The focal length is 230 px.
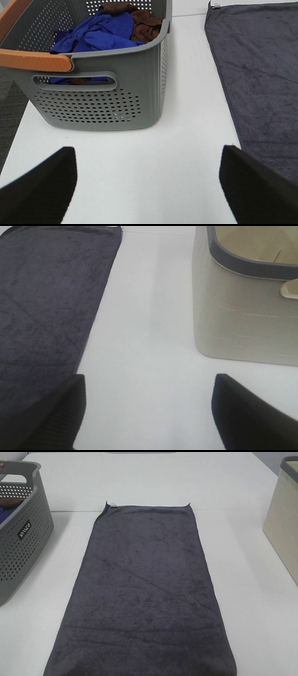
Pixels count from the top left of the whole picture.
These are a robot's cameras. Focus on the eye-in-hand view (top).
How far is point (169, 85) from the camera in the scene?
50.7 centimetres

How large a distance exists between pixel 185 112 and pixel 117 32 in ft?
0.780

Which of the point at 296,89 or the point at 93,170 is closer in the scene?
the point at 93,170

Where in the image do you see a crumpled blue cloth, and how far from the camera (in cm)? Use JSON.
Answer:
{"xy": [98, 30], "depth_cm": 52.8}

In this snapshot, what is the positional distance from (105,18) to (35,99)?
277 millimetres

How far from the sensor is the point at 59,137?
43.7 cm

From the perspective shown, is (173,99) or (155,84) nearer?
(155,84)

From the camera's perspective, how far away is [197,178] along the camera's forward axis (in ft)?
1.202

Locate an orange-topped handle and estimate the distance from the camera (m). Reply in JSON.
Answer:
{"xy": [35, 59], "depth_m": 0.290}

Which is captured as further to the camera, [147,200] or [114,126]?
[114,126]

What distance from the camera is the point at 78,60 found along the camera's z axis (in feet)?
0.955

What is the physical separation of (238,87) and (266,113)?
0.079 meters

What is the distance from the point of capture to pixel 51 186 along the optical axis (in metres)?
0.092

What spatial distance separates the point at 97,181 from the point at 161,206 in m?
0.110

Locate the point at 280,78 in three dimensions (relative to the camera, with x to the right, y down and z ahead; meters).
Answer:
(0.283, -0.051, 0.497)

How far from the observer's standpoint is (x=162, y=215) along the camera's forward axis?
33.5cm

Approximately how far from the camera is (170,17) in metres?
0.386

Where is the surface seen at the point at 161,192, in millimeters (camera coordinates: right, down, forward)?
(20, 139, 356)

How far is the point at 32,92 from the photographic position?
0.366 metres

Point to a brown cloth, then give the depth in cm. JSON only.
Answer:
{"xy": [145, 21], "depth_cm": 57.3}
